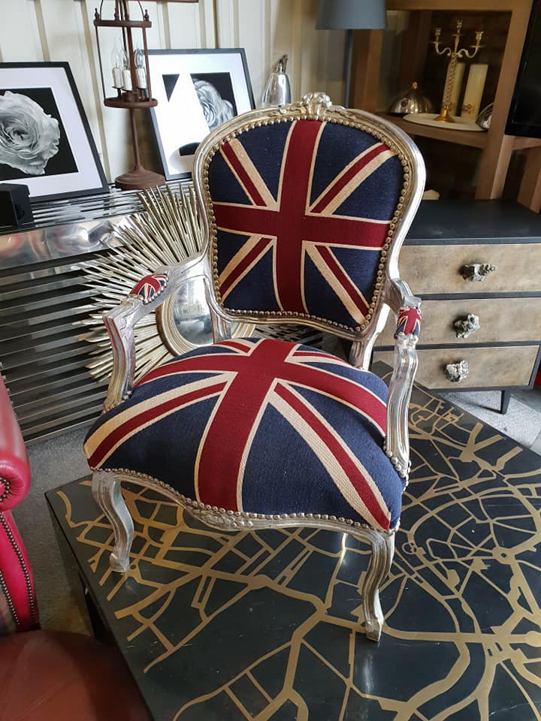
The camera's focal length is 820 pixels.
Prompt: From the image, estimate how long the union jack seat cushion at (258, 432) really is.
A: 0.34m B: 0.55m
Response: B: 0.55m

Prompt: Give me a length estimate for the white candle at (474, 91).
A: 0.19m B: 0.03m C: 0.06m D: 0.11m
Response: A: 0.19m

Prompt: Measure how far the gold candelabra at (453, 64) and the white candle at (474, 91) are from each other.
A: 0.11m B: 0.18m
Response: A: 0.11m

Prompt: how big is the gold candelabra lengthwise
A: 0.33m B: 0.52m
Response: A: 0.33m

